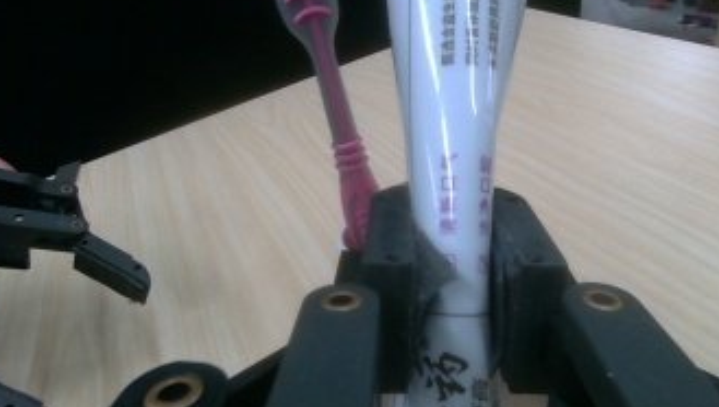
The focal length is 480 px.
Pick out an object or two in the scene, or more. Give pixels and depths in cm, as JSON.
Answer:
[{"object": "pink toothbrush", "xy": [333, 95], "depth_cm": 12.2}, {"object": "white toothpaste tube", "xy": [451, 95], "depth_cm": 8.0}]

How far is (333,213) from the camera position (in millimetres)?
319

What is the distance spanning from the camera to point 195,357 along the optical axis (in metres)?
0.25

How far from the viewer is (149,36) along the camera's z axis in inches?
24.79

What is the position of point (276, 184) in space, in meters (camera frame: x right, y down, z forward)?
(-0.061, -0.014, 0.363)

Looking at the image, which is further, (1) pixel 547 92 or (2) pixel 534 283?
(1) pixel 547 92

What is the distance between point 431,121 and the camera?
8.2 cm

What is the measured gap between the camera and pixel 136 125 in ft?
2.20

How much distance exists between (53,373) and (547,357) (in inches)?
10.94

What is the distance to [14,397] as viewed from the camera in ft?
0.64

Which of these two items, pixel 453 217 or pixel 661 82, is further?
pixel 661 82

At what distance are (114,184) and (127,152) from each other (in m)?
0.06

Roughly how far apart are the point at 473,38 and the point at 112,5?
654 millimetres

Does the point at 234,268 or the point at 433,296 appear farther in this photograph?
the point at 234,268

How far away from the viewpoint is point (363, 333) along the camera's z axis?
0.07m

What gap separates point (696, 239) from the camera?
0.755 ft

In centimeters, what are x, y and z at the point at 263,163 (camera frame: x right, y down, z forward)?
(-7.7, -3.3, 39.4)

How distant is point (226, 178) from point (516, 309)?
1.118 ft
